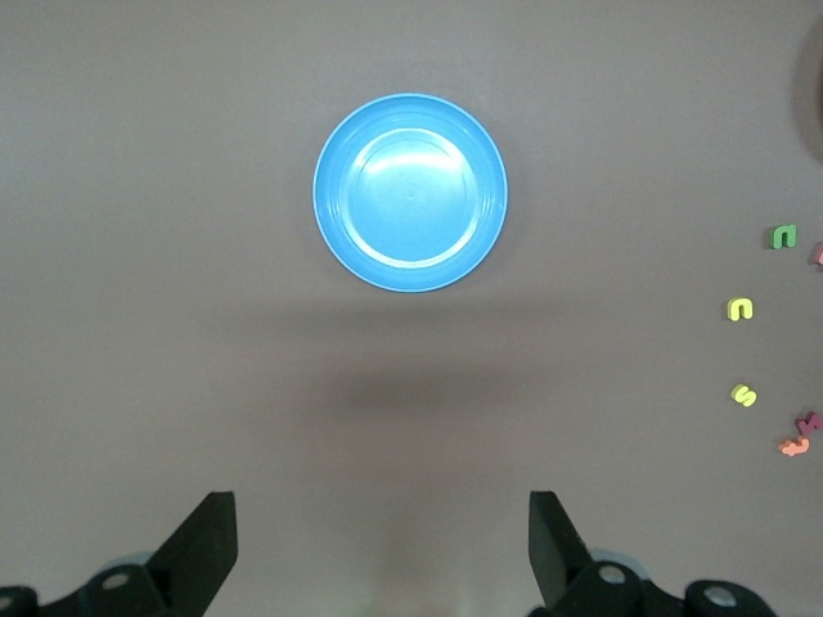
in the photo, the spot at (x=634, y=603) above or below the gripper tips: below
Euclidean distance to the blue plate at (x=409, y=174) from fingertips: 410 mm
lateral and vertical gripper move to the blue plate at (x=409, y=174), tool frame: right: 3 mm, up: 176 mm
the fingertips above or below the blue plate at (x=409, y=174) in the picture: below
